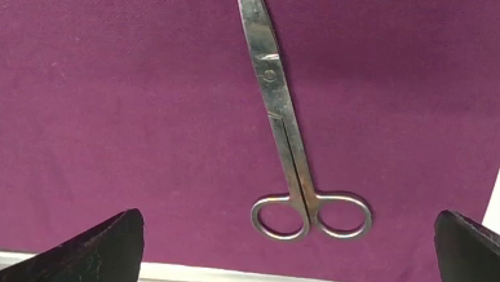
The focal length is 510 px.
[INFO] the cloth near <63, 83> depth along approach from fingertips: 6.5 cm
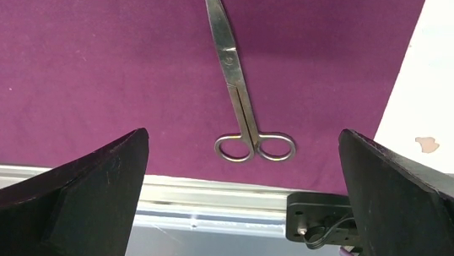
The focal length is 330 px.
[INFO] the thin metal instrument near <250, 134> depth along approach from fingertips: 3.4 cm
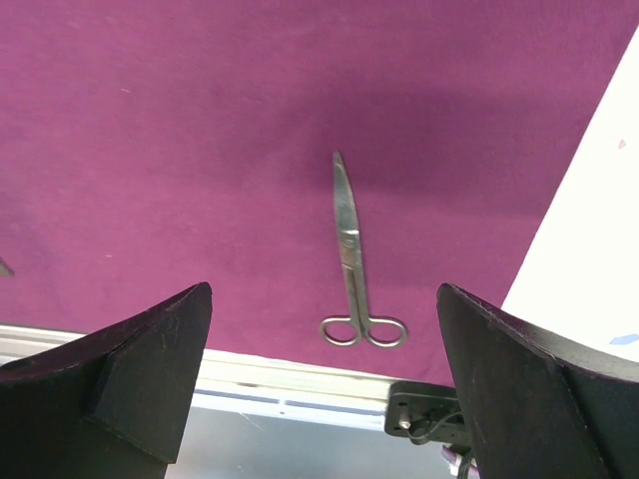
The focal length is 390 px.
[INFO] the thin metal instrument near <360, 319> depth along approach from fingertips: 3.4 cm
